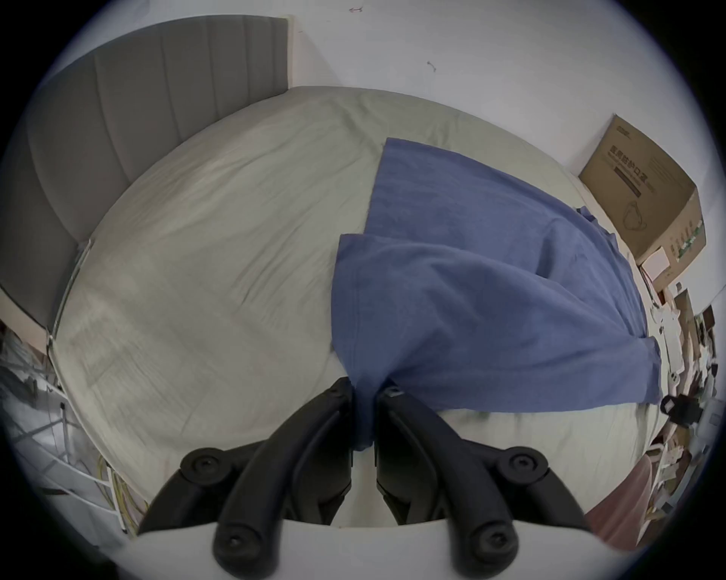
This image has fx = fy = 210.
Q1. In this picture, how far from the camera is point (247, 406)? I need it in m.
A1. approximately 0.102 m

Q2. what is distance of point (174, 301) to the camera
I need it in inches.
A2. approximately 5.0 in

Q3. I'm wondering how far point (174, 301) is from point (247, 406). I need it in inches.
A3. approximately 4.0 in

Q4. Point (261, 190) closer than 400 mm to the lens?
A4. yes

